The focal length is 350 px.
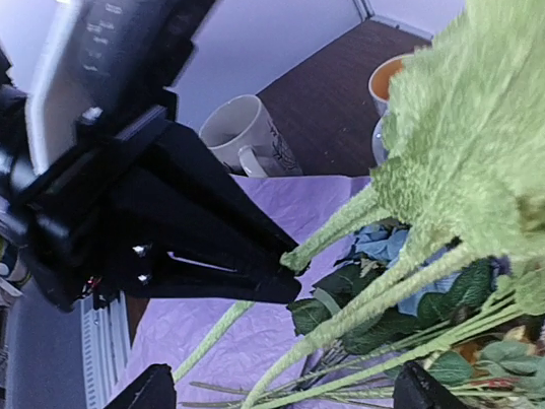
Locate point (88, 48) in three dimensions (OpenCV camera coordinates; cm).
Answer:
(-4.8, -4.1, 7.5)

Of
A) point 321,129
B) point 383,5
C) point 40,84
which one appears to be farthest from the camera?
point 383,5

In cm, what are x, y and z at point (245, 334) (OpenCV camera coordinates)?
(-3.3, 15.5, 39.1)

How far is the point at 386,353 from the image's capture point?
0.288m

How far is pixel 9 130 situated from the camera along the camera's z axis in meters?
0.122

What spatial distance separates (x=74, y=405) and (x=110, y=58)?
2.025 feet

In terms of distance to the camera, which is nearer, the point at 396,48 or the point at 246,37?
the point at 396,48

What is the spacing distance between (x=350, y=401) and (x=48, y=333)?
0.659 metres

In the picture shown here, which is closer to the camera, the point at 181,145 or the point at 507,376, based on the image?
the point at 181,145

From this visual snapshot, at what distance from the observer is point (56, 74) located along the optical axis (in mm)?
82

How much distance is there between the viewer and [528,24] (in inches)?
2.01

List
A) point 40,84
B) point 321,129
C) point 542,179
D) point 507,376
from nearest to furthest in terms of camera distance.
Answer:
point 542,179 < point 40,84 < point 507,376 < point 321,129

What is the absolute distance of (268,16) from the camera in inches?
25.58

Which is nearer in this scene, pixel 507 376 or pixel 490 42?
pixel 490 42

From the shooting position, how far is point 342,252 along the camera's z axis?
38.6 cm

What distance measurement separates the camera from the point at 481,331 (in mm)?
223

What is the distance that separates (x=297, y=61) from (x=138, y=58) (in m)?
0.716

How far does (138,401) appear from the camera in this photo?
6.9 cm

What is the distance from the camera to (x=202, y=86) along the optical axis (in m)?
0.682

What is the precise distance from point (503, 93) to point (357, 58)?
60.9 cm

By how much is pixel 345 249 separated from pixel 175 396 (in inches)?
12.38

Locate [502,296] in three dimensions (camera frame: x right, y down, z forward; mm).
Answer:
(181, 73, 222)

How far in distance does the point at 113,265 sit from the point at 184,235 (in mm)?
39
